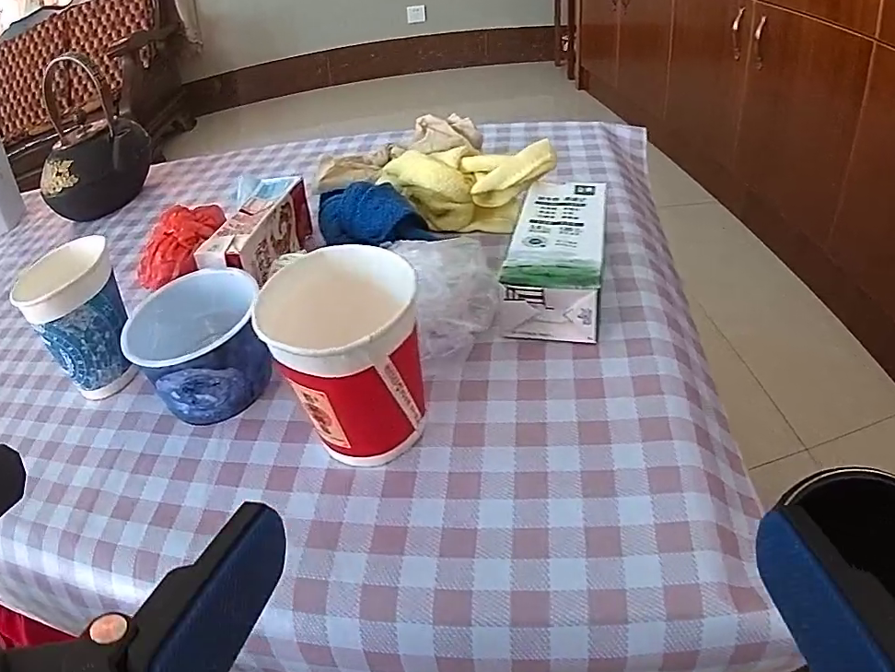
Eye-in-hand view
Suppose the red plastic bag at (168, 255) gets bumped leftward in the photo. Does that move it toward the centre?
no
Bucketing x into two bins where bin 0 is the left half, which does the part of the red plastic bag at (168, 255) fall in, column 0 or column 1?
column 0
